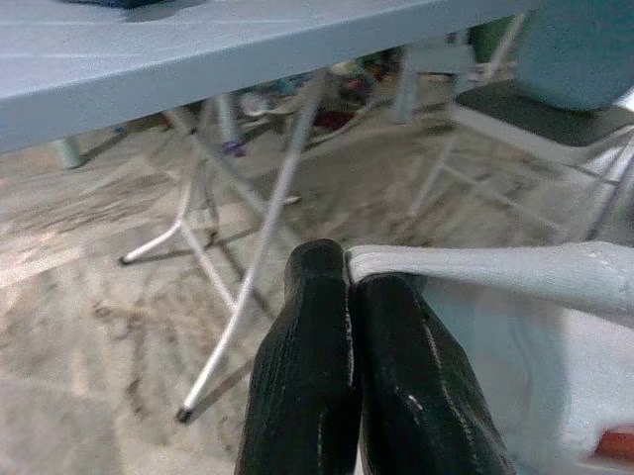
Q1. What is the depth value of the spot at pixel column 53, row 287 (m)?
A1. Looks like 1.077 metres.

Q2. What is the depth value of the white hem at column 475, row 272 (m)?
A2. Looks like 0.080 metres.

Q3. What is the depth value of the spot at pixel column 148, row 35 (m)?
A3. Looks like 0.429 metres.

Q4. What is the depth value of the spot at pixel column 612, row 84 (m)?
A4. Looks like 0.913 metres.

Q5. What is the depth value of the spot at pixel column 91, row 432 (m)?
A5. Looks like 0.812 metres.

